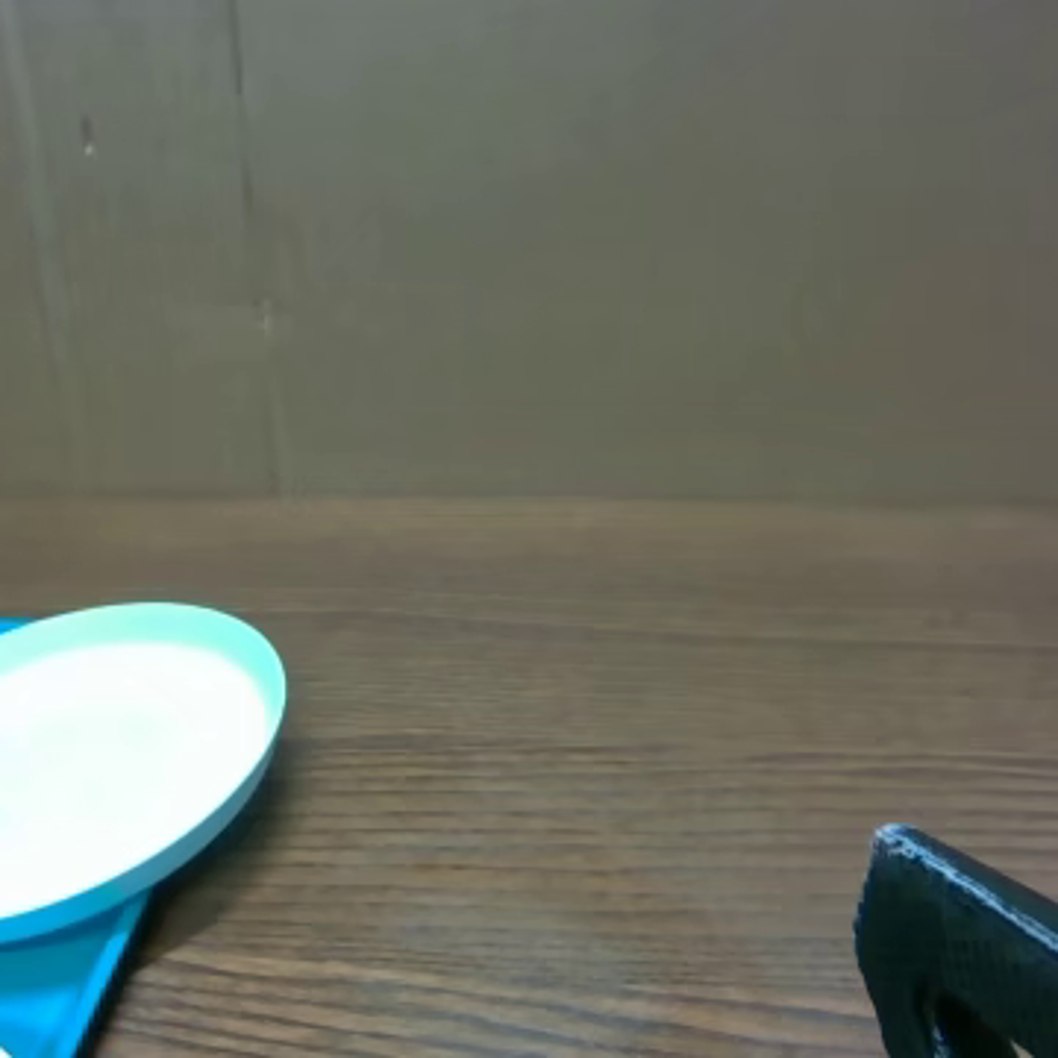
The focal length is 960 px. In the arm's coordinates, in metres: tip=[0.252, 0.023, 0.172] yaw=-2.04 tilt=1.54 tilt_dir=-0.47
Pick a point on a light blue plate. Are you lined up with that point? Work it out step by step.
Light blue plate: at (148, 621)
Where the gripper would land, going straight down: below the image
Gap right in the image ≈ -0.122 m
Gap up in the image ≈ 0.303 m
Image right, in the arm's axes = (cos(yaw), sin(yaw)) = (cos(-2.04), sin(-2.04)) = (-0.452, -0.892)
Image up, in the arm's axes = (-sin(yaw), cos(yaw)) = (0.892, -0.452)
Move = gap right * image right + gap up * image up = -0.122 * (-0.452, -0.892) + 0.303 * (0.892, -0.452) = (0.325, -0.028) m
New position = tip + move = (0.252, 0.023) + (0.325, -0.028) = (0.577, -0.005) m
Distance to move = sqrt(0.325^2 + (-0.028)^2) = 0.326 m
Lined up (within 0.02 m)? 0.326 >= 0.02, so no
